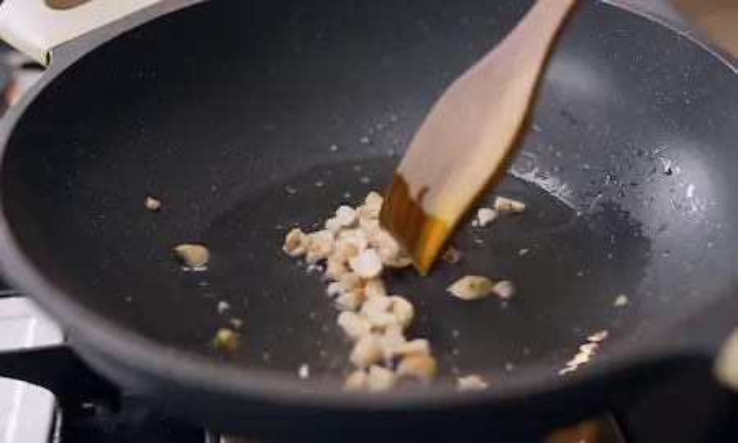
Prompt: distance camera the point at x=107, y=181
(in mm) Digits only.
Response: 654

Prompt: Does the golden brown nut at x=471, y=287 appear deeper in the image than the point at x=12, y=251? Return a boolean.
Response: true

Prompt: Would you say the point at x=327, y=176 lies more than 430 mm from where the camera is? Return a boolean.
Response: true

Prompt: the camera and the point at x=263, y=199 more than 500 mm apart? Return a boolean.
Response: true

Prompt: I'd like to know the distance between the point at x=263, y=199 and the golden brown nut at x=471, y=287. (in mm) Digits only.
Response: 115

